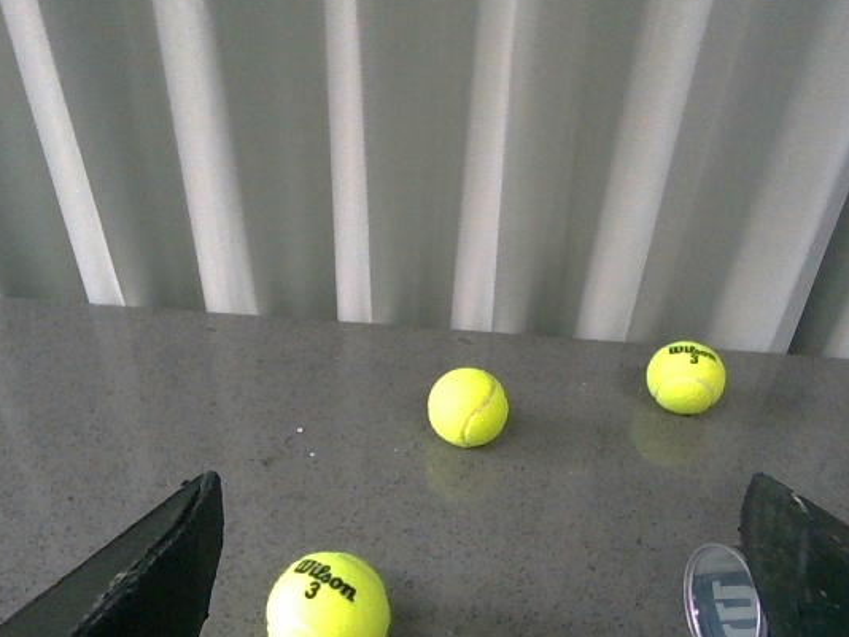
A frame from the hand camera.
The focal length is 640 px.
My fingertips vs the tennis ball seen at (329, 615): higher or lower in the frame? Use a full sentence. In the frame, the fingertips appear higher than the tennis ball seen at (329, 615).
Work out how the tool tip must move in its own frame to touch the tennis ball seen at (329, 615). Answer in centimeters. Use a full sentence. Move the gripper 5.5 cm left, 20.7 cm down and 14.3 cm forward.
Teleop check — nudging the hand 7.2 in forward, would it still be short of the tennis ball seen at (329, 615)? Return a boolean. false
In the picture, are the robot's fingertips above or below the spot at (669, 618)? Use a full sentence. The robot's fingertips appear above the spot at (669, 618) in the picture.
